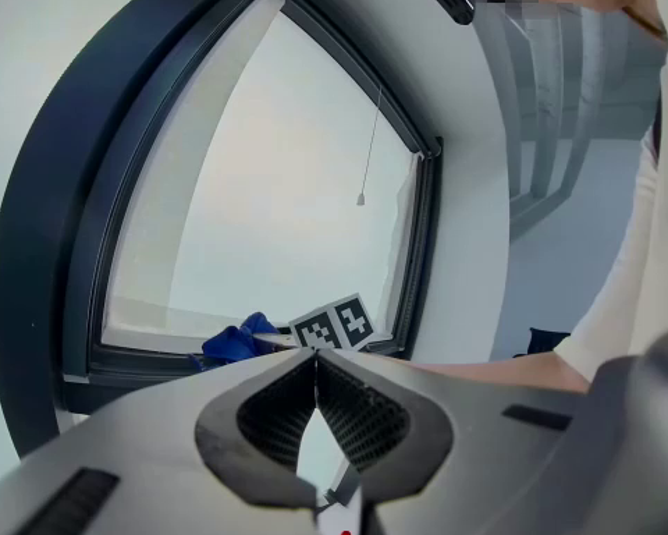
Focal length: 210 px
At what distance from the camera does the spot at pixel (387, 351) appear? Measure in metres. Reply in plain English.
The spot at pixel (387, 351) lies at roughly 0.660 metres from the camera.
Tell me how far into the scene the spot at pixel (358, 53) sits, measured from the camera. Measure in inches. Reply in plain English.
Seen from the camera, the spot at pixel (358, 53) lies at a depth of 14.5 inches.
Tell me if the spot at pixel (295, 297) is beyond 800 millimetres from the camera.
No
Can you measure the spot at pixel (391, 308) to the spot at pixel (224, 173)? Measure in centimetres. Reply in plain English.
The direct distance between the spot at pixel (391, 308) and the spot at pixel (224, 173) works out to 67.0 centimetres.
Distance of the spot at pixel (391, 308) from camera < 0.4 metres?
No
